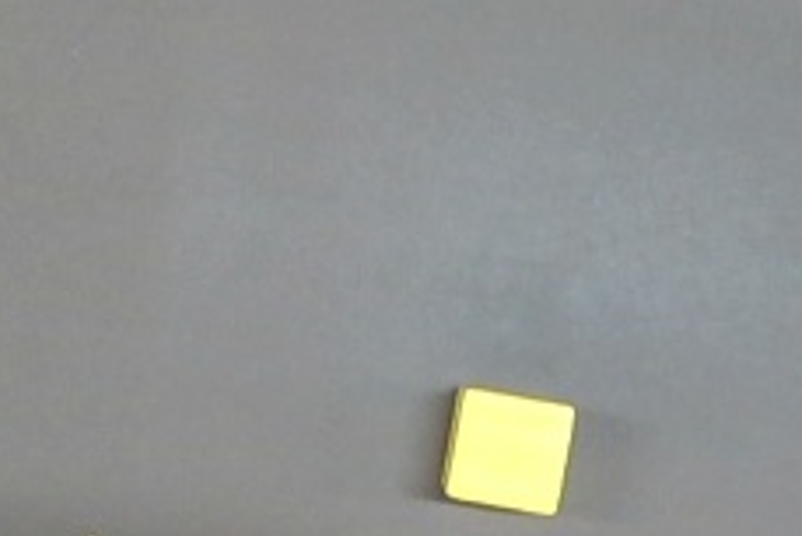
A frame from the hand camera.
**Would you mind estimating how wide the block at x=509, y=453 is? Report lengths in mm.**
57 millimeters

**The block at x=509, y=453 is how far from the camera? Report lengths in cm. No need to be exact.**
60 centimeters

